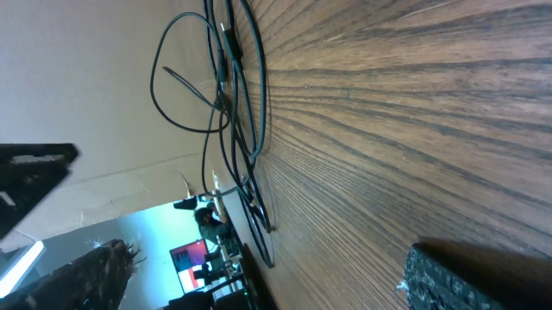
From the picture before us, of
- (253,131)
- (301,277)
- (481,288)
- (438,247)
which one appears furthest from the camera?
(253,131)

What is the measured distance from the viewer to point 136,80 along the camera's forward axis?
918 mm

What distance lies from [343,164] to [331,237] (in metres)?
0.06

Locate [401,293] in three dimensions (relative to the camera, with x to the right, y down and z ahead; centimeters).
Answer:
(5.1, 5.6, 11.1)

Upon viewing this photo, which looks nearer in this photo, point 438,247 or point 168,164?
point 438,247

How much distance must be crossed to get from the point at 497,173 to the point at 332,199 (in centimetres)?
8.9

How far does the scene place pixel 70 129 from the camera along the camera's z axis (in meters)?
0.89

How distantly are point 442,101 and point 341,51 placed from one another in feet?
0.15

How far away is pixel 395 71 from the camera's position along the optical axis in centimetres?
8.4

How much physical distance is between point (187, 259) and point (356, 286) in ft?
12.99

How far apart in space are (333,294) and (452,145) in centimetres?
14.7

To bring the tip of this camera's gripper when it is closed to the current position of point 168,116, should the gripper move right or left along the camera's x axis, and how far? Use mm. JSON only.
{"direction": "left", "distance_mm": 365}

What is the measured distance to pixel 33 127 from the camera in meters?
0.86

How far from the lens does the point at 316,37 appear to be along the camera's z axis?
12.1 centimetres

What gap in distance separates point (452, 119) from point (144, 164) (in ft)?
3.44

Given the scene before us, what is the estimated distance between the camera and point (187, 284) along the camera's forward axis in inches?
143.57

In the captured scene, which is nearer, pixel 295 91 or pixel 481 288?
pixel 481 288

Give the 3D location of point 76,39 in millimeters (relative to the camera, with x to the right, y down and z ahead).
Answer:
(-598, -347, 839)

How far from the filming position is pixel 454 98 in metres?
0.07

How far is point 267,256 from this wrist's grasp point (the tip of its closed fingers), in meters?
0.29

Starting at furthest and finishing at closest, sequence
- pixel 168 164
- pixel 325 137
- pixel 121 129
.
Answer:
pixel 168 164 > pixel 121 129 > pixel 325 137

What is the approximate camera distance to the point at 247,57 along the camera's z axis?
226 millimetres

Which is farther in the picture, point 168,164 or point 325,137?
point 168,164

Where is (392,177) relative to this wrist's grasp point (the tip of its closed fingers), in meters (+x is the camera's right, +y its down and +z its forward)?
(0.042, -0.026, 0.004)

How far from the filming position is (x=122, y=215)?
0.99 metres

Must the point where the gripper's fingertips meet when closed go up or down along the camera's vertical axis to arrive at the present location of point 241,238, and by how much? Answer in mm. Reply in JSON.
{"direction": "down", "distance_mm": 157}

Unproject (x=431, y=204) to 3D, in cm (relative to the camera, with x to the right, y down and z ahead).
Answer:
(4.8, 1.5, 8.4)
